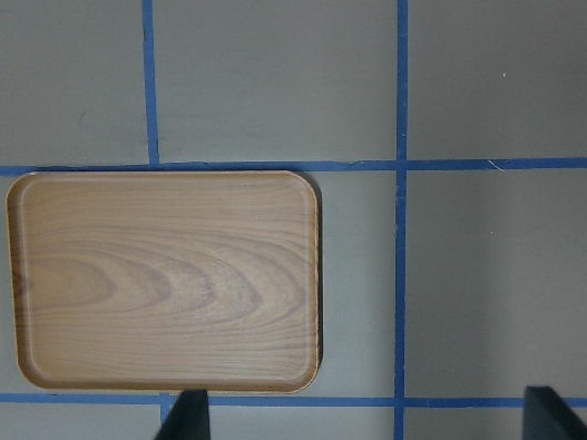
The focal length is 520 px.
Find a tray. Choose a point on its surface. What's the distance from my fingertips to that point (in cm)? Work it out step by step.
Where the fingertips would meet: at (362, 401), depth ≈ 16.0 cm
Tray: at (167, 280), depth ≈ 52.4 cm
Ahead = object depth - fingertip depth = 52.4 - 16.0 = 36.4 cm
Right of the fingertips ≈ -17.0 cm
Down from the fingertips ≈ 0.8 cm
Straight-line distance = √(ahead² + right² + down²) = √(36.4² + (-17.0)² + 0.8²) = 40.2 cm
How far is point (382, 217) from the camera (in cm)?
50.9
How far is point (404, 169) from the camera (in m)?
0.503
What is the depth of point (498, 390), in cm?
52.1
